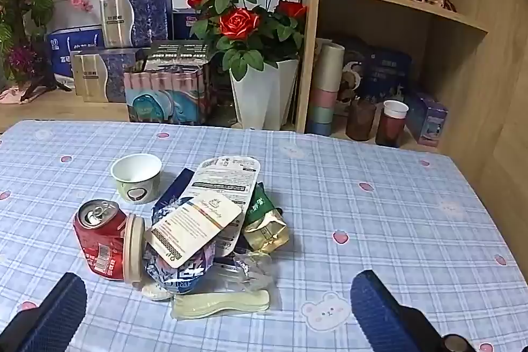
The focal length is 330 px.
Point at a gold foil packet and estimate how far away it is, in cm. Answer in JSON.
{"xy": [267, 234], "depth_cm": 42.9}
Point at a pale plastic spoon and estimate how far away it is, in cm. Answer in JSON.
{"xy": [220, 304], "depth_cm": 37.6}
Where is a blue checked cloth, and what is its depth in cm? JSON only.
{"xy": [380, 216], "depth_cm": 52.5}
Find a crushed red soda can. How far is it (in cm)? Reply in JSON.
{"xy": [101, 237], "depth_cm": 36.8}
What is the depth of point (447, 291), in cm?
38.5
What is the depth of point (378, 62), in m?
0.86
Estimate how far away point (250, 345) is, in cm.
34.4
